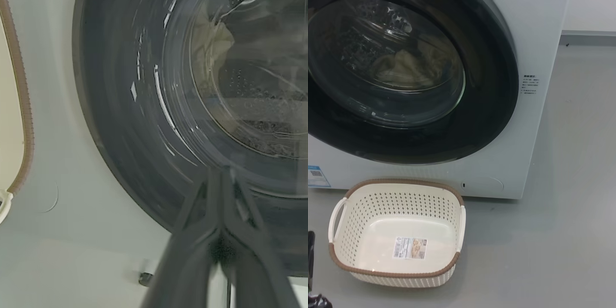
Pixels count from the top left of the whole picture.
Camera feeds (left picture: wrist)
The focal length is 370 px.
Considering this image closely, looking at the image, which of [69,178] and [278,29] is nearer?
[278,29]

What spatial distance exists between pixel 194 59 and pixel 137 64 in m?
0.07

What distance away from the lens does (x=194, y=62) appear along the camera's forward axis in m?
0.44

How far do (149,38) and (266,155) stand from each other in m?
0.20

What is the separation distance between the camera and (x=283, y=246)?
0.43 metres

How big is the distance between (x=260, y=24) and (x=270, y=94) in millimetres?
83

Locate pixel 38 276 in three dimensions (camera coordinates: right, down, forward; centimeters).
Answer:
(-23.1, 24.9, 81.7)

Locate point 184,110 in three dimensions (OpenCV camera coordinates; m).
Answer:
(0.039, -0.055, 0.468)

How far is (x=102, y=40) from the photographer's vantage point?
41.4cm

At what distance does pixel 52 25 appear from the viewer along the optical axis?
46.6 centimetres

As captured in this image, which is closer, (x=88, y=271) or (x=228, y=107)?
(x=228, y=107)

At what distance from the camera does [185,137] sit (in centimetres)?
47.9

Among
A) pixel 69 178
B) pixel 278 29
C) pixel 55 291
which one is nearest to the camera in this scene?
pixel 278 29

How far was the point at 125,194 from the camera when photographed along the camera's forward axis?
539 mm

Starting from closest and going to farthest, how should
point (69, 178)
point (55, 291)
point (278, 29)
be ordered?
point (278, 29)
point (69, 178)
point (55, 291)

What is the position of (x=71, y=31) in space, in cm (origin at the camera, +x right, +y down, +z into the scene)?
(-9.3, -13.9, 42.7)

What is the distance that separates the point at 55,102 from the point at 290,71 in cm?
31.0

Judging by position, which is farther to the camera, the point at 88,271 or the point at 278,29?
the point at 88,271

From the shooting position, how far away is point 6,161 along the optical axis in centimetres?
50.9

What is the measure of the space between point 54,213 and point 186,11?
1.234 ft

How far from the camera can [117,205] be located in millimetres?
554

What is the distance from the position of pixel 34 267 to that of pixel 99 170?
37.0cm

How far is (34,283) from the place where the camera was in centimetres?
80.6
